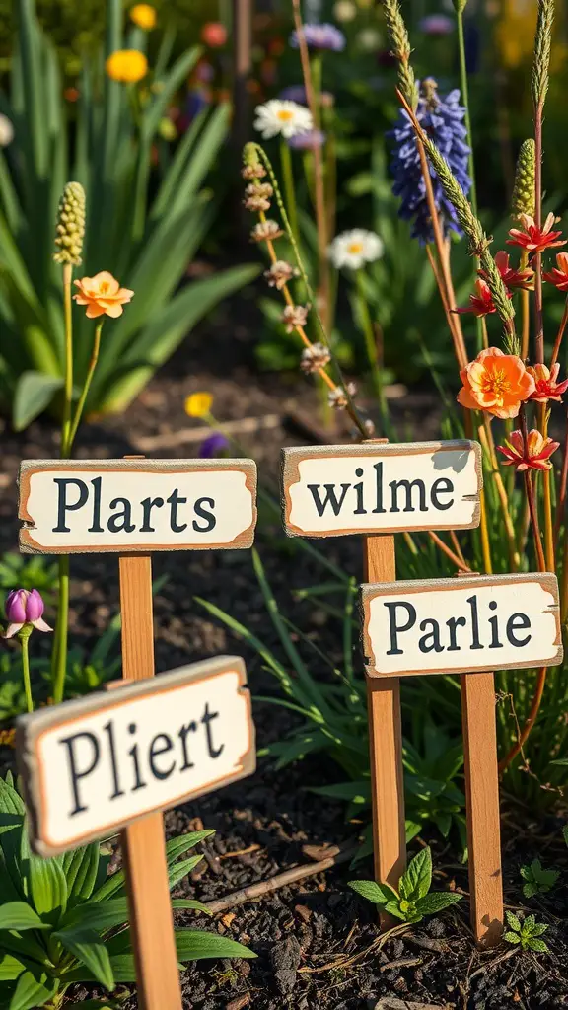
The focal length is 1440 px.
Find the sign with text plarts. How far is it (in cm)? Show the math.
Location: (135, 505)
Opposite edges: (21, 507), (254, 503)
Apparent size = √((254 − 21)² + (507 − 503)²) = 233 px
True size ≈ 14.6 cm
Distance from the camera = focal length × true size ÷ apparent size = 1440 × 14.6 ÷ 233 = 90.2 cm
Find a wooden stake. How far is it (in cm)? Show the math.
Location: (386, 741)
Opposite edges: (379, 535), (389, 922)
Apparent size = √((389 − 379)² + (922 − 535)²) = 387 px
True size ≈ 25.6 cm
Distance from the camera = focal length × true size ÷ apparent size = 1440 × 25.6 ÷ 387 = 95.3 cm
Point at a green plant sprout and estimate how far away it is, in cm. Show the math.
Location: (408, 892)
Opposite edges: (354, 890), (460, 894)
Apparent size = √((460 − 354)² + (894 − 890)²) = 106 px
True size ≈ 7.1 cm
Distance from the camera = focal length × true size ÷ apparent size = 1440 × 7.1 ÷ 106 = 96.5 cm
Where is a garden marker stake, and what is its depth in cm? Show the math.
Location: (380, 516)
Opposite edges: (380, 439), (389, 920)
Apparent size = √((389 − 380)² + (920 − 439)²) = 481 px
True size ≈ 30.7 cm
Distance from the camera = focal length × true size ÷ apparent size = 1440 × 30.7 ÷ 481 = 91.9 cm
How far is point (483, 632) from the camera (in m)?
0.90
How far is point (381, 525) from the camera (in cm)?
92.3
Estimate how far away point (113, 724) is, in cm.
79.2
